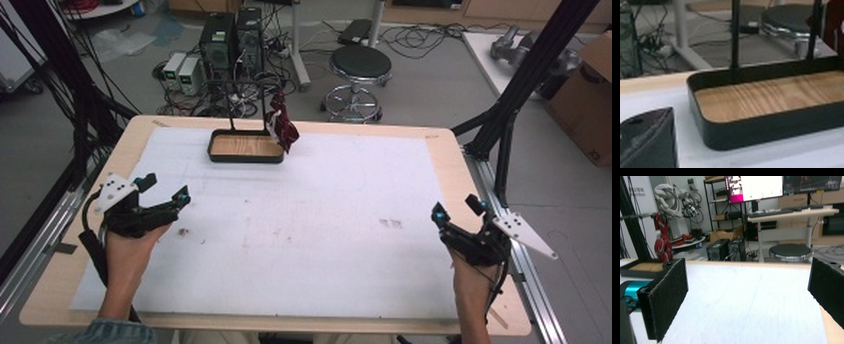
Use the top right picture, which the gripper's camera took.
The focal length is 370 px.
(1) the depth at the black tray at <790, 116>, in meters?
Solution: Maybe 0.332 meters.
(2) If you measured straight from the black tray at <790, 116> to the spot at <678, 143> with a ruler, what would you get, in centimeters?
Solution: I'd say 10.6 centimeters.
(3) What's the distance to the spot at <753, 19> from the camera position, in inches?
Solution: Roughly 97.7 inches from the viewpoint.
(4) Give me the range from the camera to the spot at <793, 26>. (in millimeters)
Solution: The depth is 1259 millimeters.
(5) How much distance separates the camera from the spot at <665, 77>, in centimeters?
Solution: Roughly 48.5 centimeters.
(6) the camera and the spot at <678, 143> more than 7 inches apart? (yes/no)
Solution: Yes
